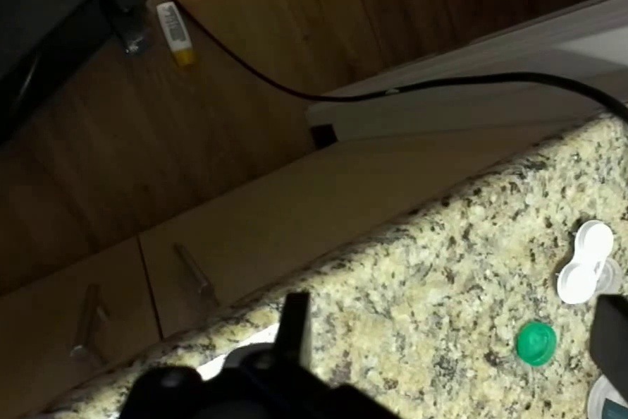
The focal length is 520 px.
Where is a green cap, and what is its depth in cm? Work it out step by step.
Pixel: (535, 343)
Opposite edges: (530, 366), (540, 322)
Size in the image = √((540 − 530)² + (366 − 322)²) = 45 px
Real size ≈ 3.4 cm
Distance = focal length × real size ÷ size in the image = 520 × 3.4 ÷ 45 = 39.3 cm
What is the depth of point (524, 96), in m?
0.52
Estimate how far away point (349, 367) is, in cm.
33.0
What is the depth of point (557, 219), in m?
0.38
